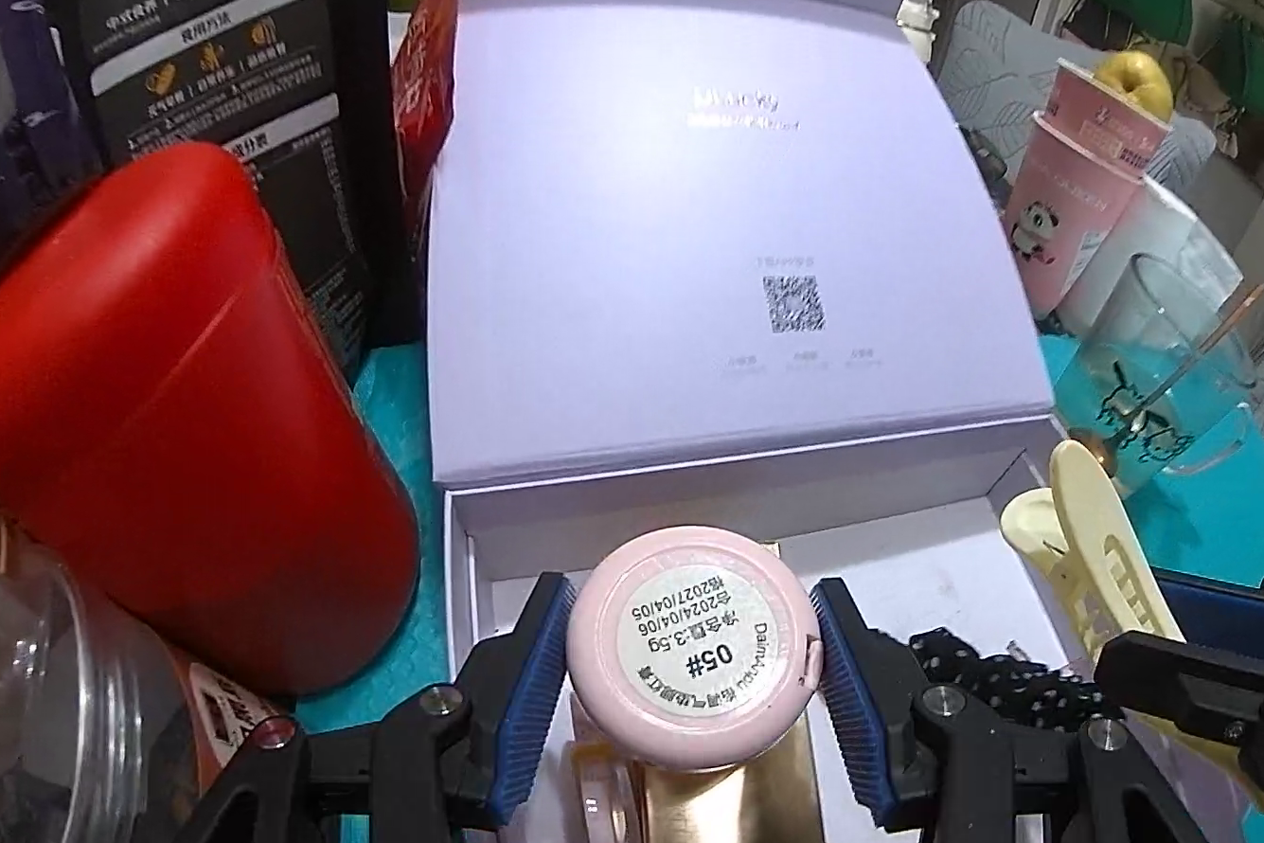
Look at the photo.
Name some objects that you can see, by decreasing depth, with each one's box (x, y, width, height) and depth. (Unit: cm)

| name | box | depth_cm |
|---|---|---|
| pink paper cup | [1004, 113, 138, 205] | 27.9 |
| pink paper cup | [1045, 60, 125, 113] | 23.2 |
| clear glass mug | [1055, 254, 200, 242] | 17.8 |
| black polka dot scrunchie | [909, 628, 215, 103] | 13.2 |

